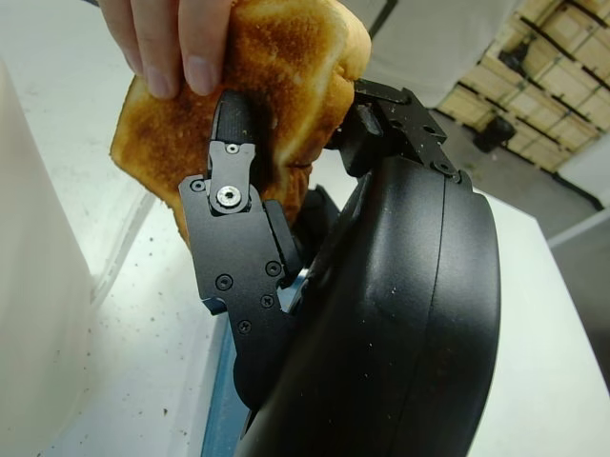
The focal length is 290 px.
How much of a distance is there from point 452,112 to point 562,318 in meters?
2.556

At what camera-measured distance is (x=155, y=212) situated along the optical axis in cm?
24.6

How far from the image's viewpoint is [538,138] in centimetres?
238.4

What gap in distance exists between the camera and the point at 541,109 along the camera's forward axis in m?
2.235

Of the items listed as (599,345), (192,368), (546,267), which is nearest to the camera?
(192,368)

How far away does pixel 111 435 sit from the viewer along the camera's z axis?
15.8 centimetres

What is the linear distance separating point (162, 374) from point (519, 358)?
1.204ft

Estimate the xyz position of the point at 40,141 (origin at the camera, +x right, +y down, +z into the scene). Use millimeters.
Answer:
(-219, -71, 243)

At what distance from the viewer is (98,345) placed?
180mm

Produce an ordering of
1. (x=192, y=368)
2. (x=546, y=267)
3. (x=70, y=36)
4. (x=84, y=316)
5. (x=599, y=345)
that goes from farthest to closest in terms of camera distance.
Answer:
(x=599, y=345)
(x=546, y=267)
(x=70, y=36)
(x=192, y=368)
(x=84, y=316)

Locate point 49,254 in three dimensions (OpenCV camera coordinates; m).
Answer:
(-0.097, 0.012, 0.111)

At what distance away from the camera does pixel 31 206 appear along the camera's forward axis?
9.5 centimetres

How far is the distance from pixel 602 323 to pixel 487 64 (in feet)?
6.339

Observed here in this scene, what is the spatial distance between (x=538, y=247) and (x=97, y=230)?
593 mm

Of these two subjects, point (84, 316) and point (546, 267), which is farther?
point (546, 267)

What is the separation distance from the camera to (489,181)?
2095mm

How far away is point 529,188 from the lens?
227.0cm

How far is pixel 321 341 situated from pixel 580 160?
3436 mm

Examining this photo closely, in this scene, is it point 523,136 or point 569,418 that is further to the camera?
point 523,136

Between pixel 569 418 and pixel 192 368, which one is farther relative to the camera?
pixel 569 418

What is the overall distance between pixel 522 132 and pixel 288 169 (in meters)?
3.092

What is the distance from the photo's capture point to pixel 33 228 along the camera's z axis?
0.097 m

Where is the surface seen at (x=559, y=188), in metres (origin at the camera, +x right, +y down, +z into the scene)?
(2.350, -0.314, 2.494)
